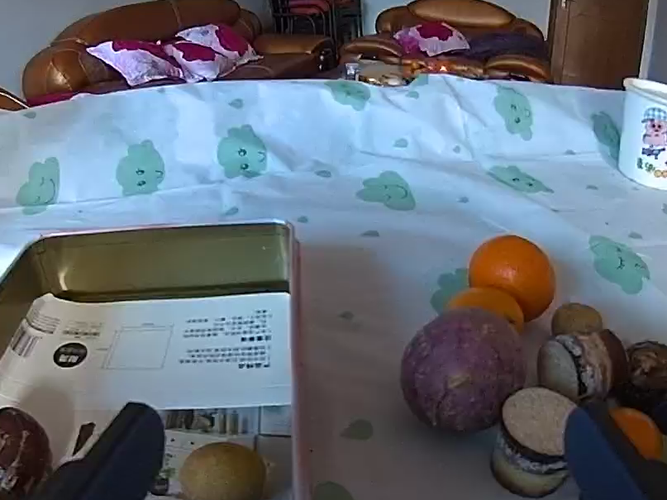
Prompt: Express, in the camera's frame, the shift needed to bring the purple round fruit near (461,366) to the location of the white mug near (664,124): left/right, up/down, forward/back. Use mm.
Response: 253 mm to the right, 171 mm up, 236 mm forward

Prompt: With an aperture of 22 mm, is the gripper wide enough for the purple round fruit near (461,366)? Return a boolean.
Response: false

